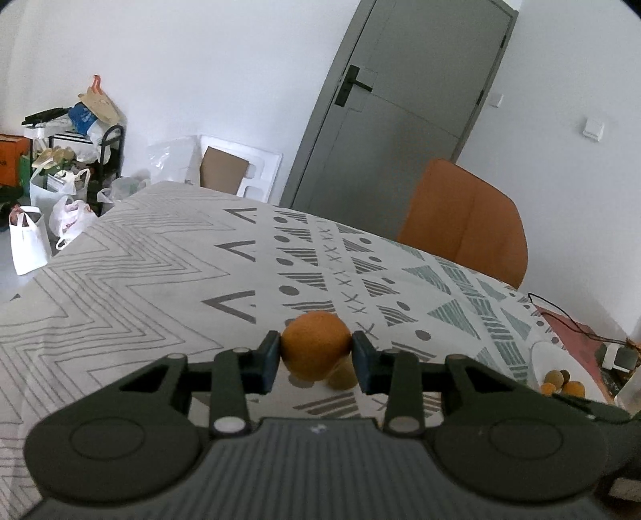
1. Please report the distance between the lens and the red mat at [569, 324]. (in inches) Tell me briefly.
Roughly 20.9 inches.
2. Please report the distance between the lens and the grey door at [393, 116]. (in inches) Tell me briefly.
Roughly 55.9 inches.
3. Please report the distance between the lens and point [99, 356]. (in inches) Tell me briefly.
Roughly 5.6 inches.
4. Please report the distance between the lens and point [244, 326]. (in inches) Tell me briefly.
Roughly 8.4 inches.
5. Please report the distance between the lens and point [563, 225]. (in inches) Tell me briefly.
Roughly 32.7 inches.
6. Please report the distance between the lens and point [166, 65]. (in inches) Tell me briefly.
Roughly 44.5 inches.
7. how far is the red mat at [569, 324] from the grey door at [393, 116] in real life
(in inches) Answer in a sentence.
I'd say 51.9 inches.
